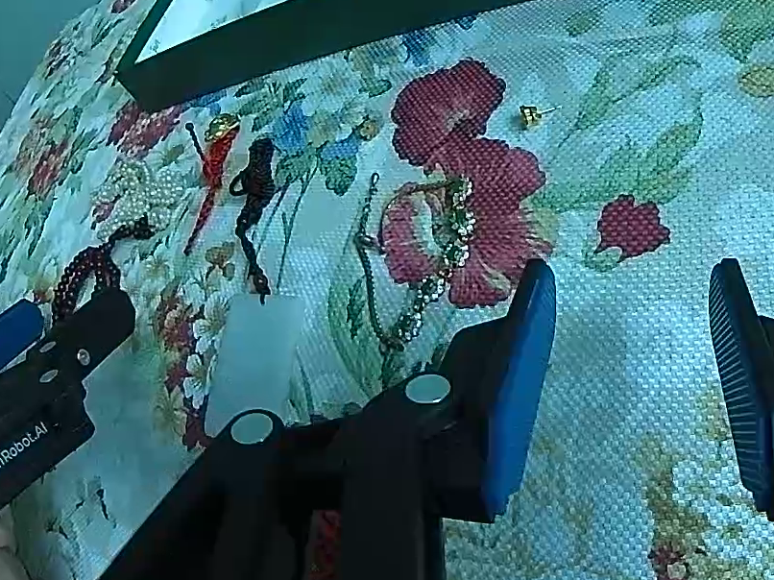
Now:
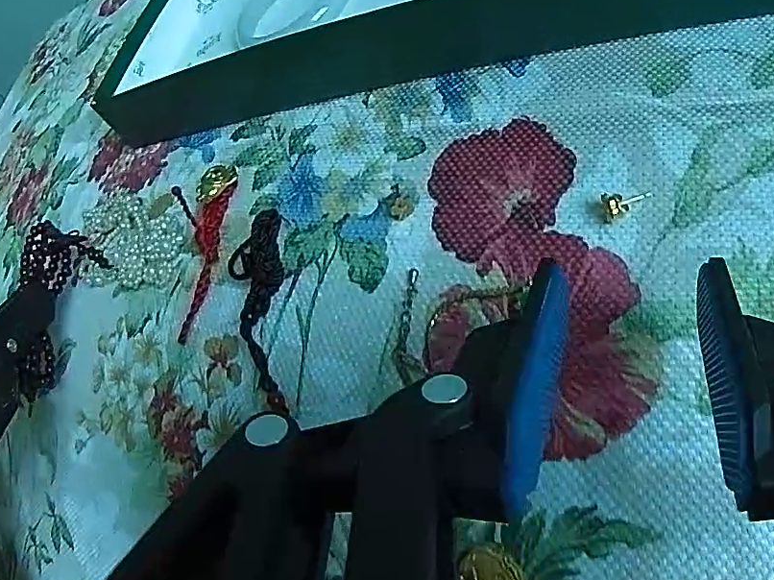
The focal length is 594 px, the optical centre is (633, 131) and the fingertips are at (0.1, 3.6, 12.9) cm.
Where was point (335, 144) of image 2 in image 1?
[321, 90]
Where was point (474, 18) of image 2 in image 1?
out of view
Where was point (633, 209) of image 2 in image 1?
[546, 118]
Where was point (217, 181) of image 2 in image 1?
[223, 124]
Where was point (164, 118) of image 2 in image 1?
[178, 84]
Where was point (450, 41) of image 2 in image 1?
[414, 4]
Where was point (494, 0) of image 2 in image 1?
out of view
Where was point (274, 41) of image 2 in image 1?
[272, 8]
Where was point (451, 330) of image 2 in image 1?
[402, 216]
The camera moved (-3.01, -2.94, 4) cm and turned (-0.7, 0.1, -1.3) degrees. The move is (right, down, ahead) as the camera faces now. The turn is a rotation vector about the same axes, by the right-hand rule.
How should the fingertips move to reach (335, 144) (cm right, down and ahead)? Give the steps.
In image 1: (321, 90)
Lens distortion: too large to triangulate
Depth ≈ 19.9 cm
Right of the camera ≈ -11.0 cm
Down from the camera ≈ 0.5 cm
From the fingertips = (right, down, depth) - fingertips = (-11.0, 0.5, 19.9) - (0.1, 3.6, 12.9) = (-11.1, -3.1, 7.0) cm
Between the fingers? no
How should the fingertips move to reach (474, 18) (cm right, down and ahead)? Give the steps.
In image 1: out of view, so can't triangulate
Depth ≈ 18.9 cm
Right of the camera ≈ -5.3 cm
Down from the camera ≈ -3.7 cm
From the fingertips = (right, down, depth) - fingertips = (-5.3, -3.7, 18.9) - (0.1, 3.6, 12.9) = (-5.4, -7.3, 6.0) cm
Between the fingers? no
